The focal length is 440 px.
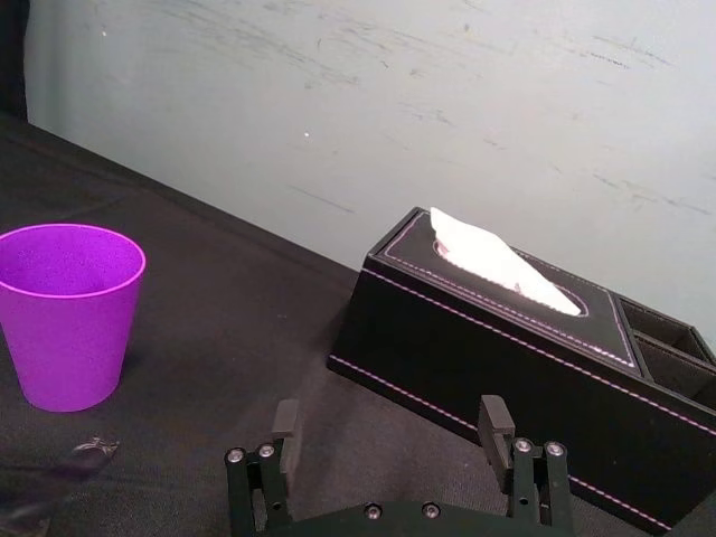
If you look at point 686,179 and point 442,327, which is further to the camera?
point 686,179

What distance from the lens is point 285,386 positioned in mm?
287

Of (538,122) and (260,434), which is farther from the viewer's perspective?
(538,122)

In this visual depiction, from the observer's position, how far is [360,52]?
610 mm

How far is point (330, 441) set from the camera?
0.26 m

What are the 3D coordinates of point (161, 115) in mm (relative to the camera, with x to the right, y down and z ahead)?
(-347, -276, 756)

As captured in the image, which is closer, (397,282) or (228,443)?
(228,443)

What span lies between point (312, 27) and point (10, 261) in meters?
0.55

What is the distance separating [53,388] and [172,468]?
0.07 m

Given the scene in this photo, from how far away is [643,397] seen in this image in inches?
9.52

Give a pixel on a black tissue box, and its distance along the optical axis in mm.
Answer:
[492, 337], 260 mm

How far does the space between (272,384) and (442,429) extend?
0.12 m

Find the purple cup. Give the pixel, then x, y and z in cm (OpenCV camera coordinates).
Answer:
(69, 314), at (-12.4, 1.7, 18.5)

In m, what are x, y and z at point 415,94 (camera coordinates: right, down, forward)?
(0.074, -0.250, 0.606)

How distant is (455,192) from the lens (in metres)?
0.64

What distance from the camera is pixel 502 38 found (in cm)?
54.7

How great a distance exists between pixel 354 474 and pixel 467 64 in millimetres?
524

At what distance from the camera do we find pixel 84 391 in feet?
0.72

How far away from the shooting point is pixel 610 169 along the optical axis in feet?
1.83
